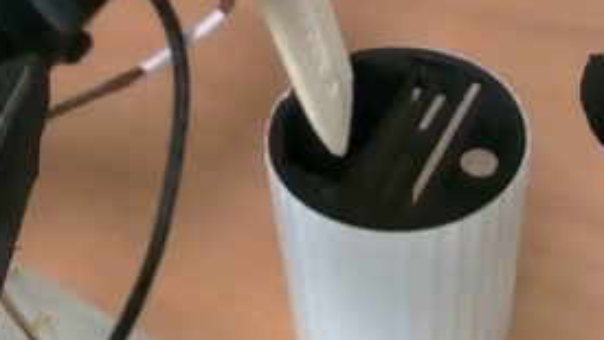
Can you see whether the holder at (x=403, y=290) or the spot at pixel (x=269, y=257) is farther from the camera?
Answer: spot at pixel (x=269, y=257)
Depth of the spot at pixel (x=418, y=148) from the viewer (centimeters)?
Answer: 41.8
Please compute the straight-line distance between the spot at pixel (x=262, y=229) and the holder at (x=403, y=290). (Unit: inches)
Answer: 10.0
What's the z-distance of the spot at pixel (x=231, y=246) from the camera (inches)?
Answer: 24.7
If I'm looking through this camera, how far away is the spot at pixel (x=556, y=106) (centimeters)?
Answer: 69.2
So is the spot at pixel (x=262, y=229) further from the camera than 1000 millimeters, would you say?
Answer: No.
